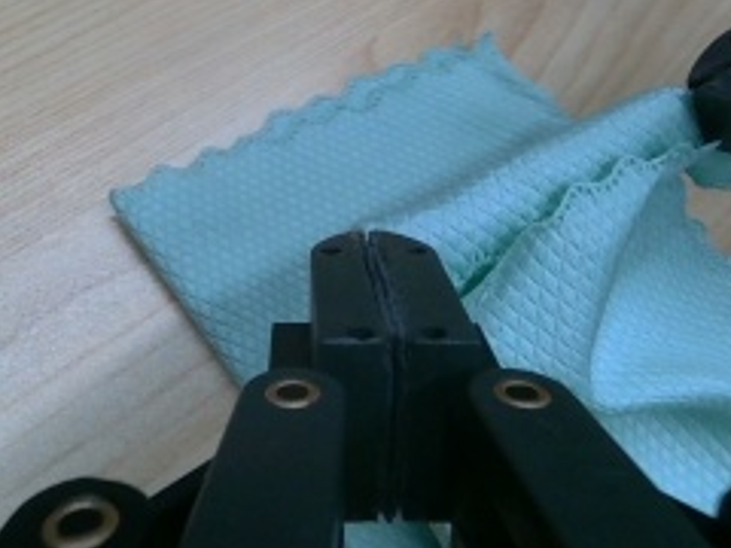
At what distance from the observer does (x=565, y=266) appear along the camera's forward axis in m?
0.12

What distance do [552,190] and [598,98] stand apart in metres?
0.11

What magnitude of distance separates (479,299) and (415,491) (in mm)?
45

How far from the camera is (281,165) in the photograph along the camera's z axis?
170 millimetres

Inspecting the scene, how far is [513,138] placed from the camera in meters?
0.20

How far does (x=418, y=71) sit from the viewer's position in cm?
19.7

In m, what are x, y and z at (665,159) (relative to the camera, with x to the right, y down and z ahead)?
(0.057, -0.022, 0.130)

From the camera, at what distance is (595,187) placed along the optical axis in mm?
121

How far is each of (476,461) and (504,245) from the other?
5.9 centimetres

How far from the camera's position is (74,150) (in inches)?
6.22

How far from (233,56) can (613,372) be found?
0.13 meters

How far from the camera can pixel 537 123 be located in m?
0.20

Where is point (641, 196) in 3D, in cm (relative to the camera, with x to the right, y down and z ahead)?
(4.9, -1.4, 12.3)

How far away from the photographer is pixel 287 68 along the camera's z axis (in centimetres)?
18.7

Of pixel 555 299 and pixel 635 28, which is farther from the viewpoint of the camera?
pixel 635 28

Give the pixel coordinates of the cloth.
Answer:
[370,159]

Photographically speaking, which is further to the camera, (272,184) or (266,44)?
(266,44)

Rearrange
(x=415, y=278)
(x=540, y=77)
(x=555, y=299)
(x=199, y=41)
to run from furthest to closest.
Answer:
(x=540, y=77) → (x=199, y=41) → (x=555, y=299) → (x=415, y=278)
